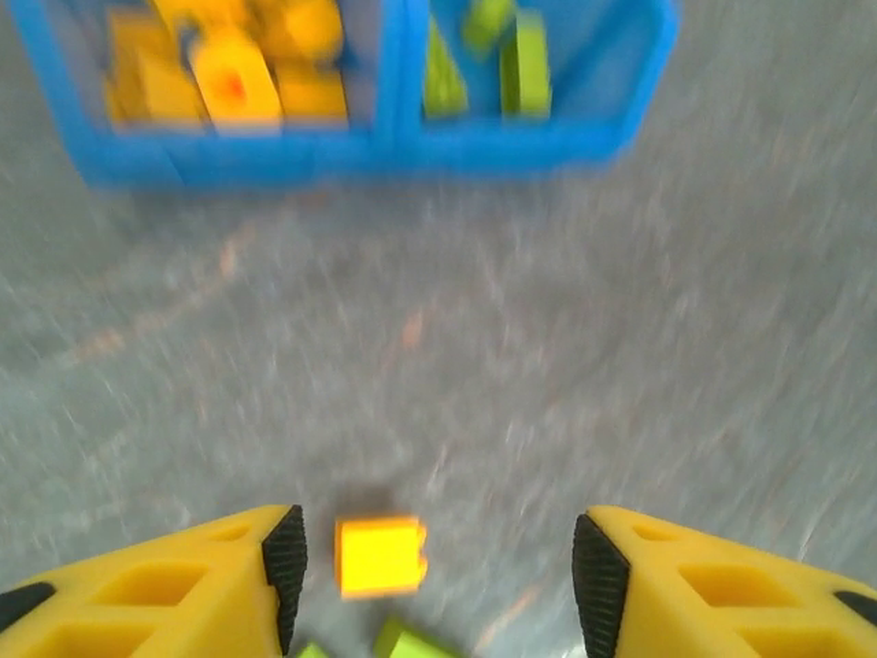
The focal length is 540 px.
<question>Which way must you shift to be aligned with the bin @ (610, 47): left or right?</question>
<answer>Right.</answer>
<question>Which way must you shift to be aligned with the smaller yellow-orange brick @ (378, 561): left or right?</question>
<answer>Left.</answer>
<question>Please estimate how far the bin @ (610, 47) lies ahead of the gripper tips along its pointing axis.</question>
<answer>0.295 metres.</answer>
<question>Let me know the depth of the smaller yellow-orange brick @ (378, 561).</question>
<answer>0.262 metres.</answer>
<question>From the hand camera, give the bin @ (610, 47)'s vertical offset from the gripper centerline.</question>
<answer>0.085 metres up.</answer>
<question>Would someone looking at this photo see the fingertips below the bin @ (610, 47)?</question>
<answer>Yes.</answer>
